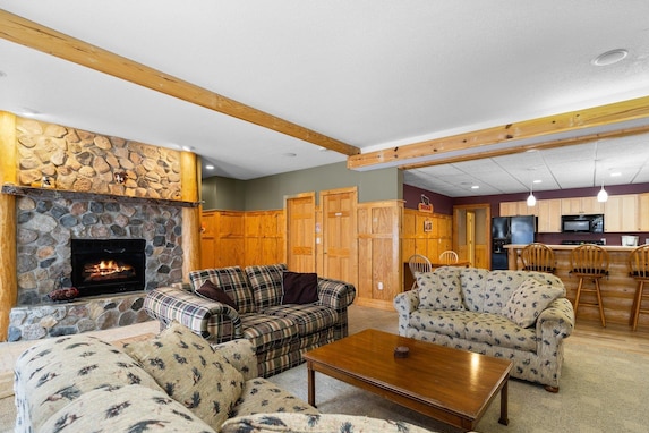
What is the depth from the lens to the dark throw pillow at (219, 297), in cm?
278.1
